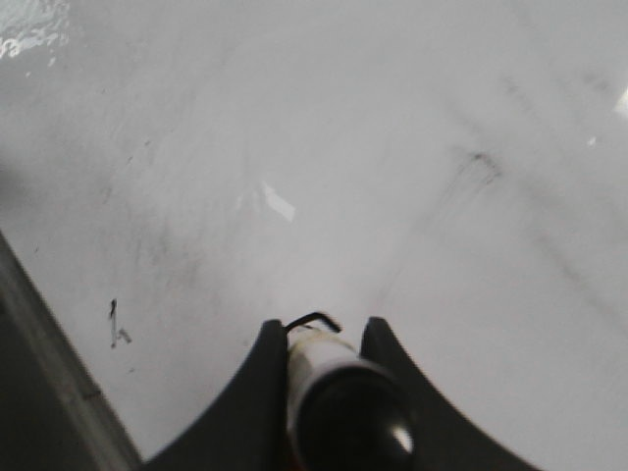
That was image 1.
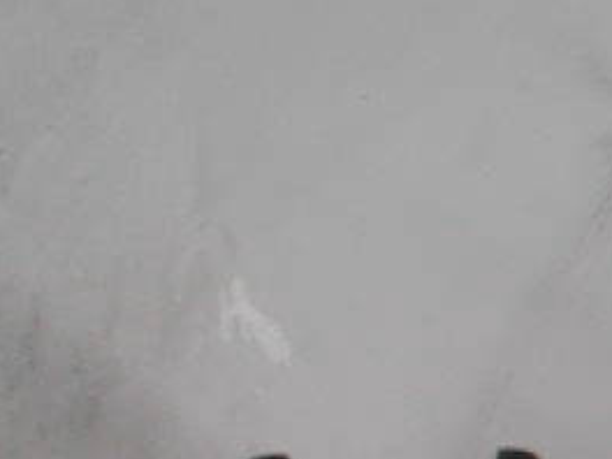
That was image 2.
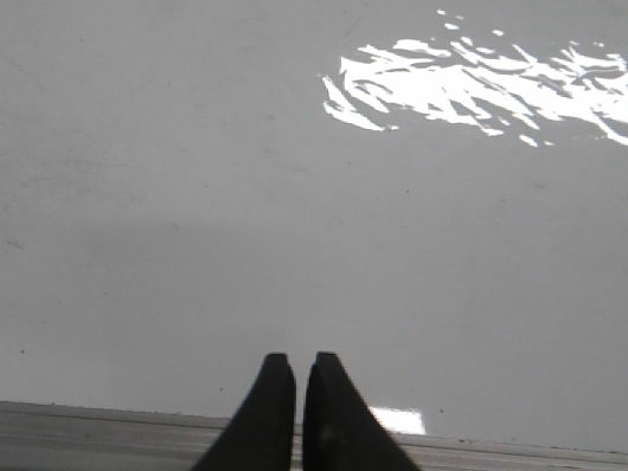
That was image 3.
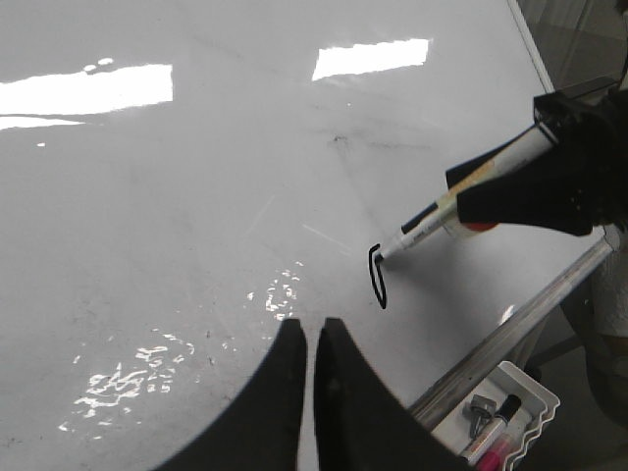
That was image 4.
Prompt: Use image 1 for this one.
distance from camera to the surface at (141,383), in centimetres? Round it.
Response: 22 cm

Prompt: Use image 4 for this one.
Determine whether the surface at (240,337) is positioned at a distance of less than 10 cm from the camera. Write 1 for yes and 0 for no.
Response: 0

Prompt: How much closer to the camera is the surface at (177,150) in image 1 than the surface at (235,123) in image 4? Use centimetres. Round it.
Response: 4 cm

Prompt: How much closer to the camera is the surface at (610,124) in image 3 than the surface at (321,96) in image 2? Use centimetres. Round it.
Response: 6 cm

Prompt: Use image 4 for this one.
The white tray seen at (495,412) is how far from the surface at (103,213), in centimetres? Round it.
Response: 47 cm

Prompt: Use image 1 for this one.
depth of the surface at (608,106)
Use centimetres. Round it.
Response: 16 cm

